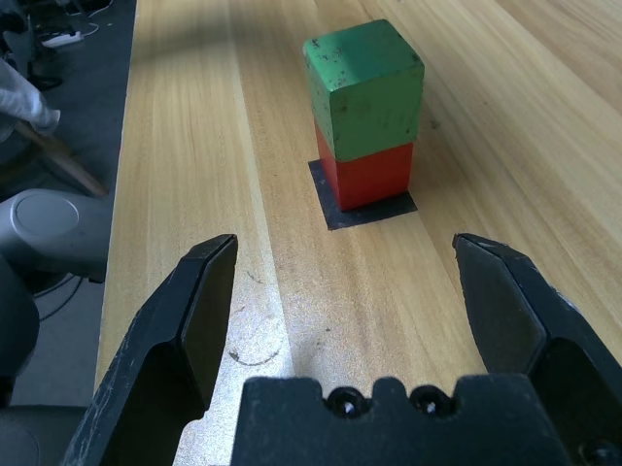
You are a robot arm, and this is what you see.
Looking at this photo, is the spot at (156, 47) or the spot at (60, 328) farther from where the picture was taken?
spot at (60, 328)
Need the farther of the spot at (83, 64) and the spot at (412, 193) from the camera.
spot at (83, 64)
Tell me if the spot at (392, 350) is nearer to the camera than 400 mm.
yes
